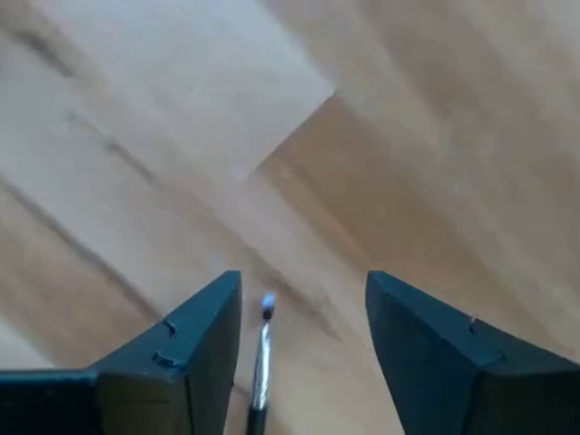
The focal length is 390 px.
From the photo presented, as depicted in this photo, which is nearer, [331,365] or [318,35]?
[318,35]

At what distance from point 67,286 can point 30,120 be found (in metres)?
0.053

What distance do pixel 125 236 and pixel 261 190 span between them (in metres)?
0.045

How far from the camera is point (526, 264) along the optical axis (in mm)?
118

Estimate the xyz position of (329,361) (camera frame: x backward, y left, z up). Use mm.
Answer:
(-128, -13, -47)

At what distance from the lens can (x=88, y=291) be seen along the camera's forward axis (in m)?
0.124

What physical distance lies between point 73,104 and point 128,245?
0.145ft

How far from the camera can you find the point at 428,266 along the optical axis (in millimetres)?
119

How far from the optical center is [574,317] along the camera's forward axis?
12.2cm

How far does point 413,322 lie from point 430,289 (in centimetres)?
4.6

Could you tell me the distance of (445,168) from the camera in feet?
0.367

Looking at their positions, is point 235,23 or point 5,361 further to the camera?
point 5,361

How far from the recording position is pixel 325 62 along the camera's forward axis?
0.106 metres

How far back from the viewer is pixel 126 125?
0.363ft

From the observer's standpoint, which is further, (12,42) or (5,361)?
(5,361)

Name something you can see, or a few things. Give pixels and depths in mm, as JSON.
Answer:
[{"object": "brush", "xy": [264, 352], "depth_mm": 127}]

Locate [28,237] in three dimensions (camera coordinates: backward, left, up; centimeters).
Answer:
(-12.0, 8.3, -0.6)

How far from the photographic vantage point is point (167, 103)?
10.9 centimetres
